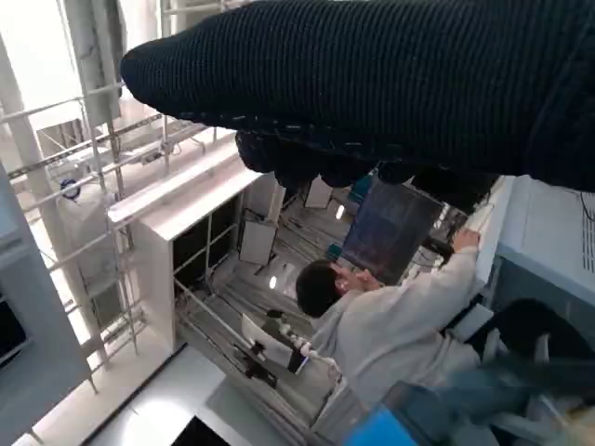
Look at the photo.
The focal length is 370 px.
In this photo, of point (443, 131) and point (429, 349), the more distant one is point (429, 349).
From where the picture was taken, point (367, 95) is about 6 centimeters away.
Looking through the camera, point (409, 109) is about 6 centimeters away.
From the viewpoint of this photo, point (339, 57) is 6 centimeters away.
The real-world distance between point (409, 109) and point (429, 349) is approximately 109 centimeters.
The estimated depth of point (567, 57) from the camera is 5 centimeters.
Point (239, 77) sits 7 centimeters from the camera.
